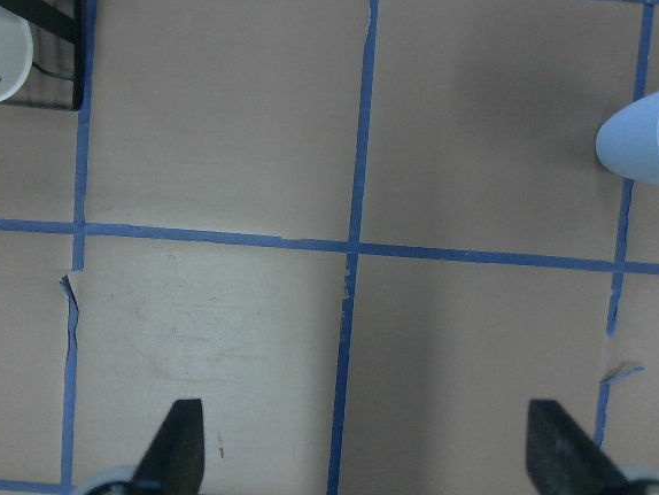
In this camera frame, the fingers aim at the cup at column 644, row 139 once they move up.
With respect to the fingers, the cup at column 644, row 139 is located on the right.
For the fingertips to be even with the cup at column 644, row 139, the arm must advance 24.2 cm.
